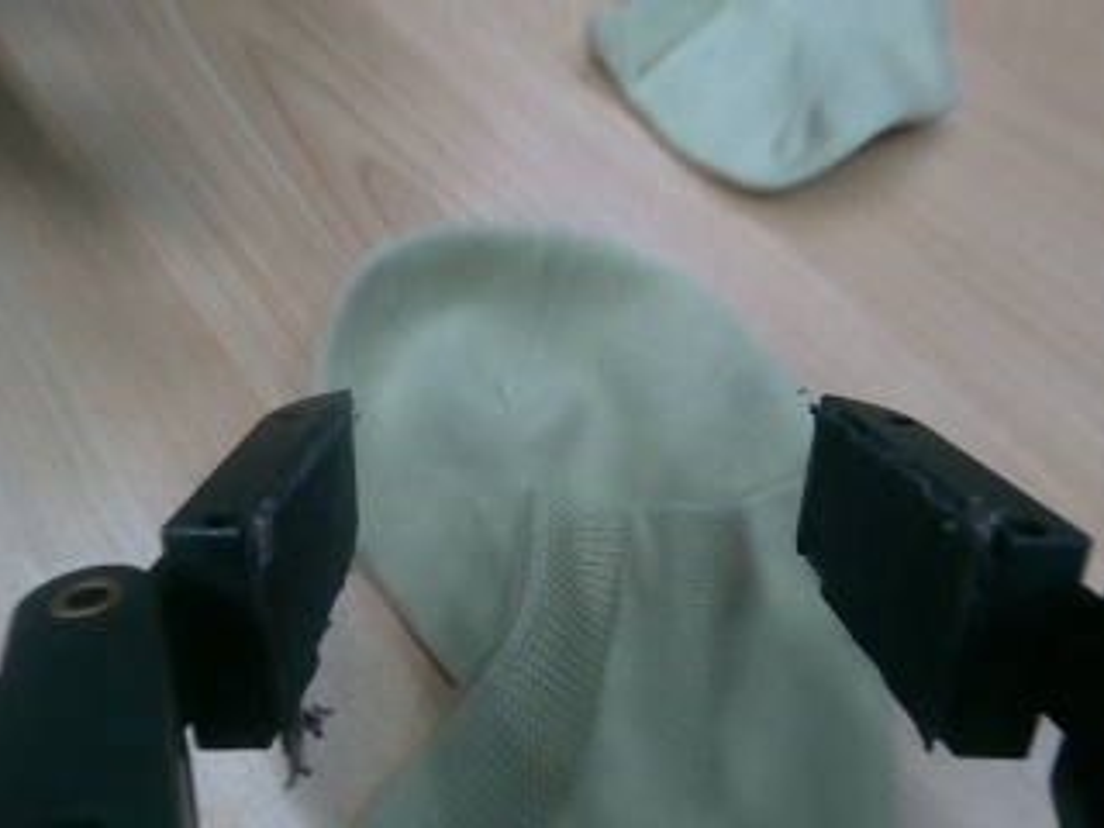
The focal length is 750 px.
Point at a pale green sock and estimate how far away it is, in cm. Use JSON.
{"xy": [764, 81], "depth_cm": 16.3}
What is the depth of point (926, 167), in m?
0.160
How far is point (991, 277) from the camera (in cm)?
14.8
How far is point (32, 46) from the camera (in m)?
0.177
